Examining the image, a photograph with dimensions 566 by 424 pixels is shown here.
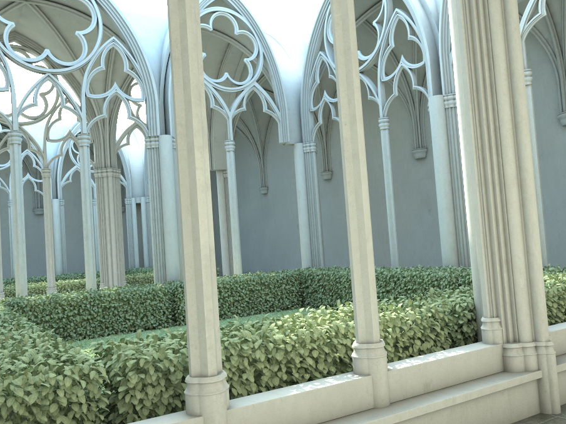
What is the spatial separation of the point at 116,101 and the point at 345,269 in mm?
8703

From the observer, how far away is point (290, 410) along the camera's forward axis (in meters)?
3.53

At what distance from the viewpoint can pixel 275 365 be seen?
3.97 m

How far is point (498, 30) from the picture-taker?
4.81 metres

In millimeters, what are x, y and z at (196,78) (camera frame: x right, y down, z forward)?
(-528, -814, 3384)

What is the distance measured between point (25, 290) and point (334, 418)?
8.59 m

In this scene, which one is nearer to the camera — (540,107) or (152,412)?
(152,412)

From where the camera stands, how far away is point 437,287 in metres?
9.40

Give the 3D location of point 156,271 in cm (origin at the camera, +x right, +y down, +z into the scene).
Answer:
(-272, 128, 1189)

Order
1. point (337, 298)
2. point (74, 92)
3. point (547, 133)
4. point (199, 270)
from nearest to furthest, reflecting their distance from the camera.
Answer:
1. point (199, 270)
2. point (337, 298)
3. point (547, 133)
4. point (74, 92)

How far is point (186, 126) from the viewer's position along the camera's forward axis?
3.36m

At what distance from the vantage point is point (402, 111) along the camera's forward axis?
56.1 ft

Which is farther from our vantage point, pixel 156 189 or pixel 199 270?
pixel 156 189

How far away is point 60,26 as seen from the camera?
14177mm

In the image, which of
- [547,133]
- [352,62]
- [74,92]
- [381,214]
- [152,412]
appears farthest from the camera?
[381,214]

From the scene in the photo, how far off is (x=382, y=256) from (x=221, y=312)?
26.4 feet

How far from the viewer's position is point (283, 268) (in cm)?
2321

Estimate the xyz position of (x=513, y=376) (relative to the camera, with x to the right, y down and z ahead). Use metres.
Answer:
(1.85, 1.33, 4.48)

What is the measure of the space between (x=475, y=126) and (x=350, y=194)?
60.7 inches

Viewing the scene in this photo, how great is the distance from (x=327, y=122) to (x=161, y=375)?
1736cm

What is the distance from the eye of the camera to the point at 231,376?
12.5ft

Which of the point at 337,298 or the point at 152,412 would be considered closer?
the point at 152,412

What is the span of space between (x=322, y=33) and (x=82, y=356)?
38.5 feet
